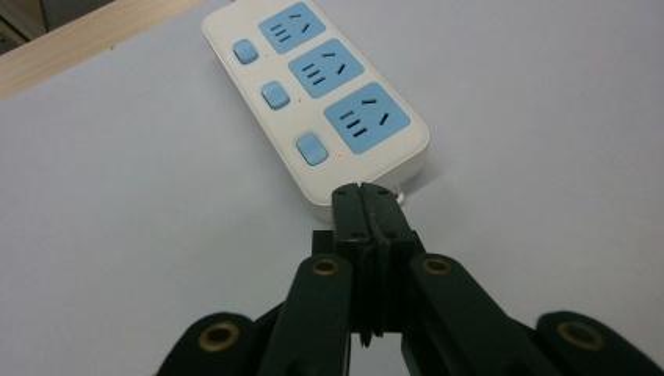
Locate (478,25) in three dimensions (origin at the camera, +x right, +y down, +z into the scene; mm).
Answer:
(102, -112, 233)

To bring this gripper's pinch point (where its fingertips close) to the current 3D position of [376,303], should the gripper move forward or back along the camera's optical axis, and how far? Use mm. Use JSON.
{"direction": "back", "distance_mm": 31}

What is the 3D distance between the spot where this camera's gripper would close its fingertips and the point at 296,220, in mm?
84

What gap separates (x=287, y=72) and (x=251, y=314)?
13.4cm

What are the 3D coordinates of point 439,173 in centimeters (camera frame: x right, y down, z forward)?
(6.1, -0.8, 19.1)

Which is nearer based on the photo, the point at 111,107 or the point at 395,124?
the point at 395,124

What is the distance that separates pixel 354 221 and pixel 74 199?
0.696 ft

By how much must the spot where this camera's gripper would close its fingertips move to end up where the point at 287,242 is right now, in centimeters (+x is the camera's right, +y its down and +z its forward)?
(-3.4, 2.3, 7.3)

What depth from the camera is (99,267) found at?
0.19 m

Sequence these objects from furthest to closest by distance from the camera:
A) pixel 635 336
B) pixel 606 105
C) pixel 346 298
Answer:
pixel 606 105 → pixel 635 336 → pixel 346 298

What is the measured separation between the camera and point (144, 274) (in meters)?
0.19

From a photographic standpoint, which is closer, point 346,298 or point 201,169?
point 346,298

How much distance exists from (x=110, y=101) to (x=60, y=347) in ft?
0.55

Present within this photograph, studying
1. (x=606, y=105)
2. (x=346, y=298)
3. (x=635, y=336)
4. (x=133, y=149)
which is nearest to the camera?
(x=346, y=298)

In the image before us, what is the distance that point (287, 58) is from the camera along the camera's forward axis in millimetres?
201

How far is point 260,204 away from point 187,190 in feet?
0.16

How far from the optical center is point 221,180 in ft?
0.68

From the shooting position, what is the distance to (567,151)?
0.611 ft

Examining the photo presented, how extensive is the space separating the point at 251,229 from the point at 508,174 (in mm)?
145

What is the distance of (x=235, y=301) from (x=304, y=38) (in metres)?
0.16

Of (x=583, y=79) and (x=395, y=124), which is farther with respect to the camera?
(x=583, y=79)

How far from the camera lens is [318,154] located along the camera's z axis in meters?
0.17

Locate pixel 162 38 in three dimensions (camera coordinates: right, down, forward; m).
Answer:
(-0.136, -0.120, 0.271)

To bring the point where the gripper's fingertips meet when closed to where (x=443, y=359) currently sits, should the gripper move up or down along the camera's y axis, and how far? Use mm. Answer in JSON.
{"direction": "down", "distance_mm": 22}

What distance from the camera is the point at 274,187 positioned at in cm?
20.1

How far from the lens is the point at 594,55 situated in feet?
0.69

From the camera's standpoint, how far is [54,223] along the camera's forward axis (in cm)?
21.1
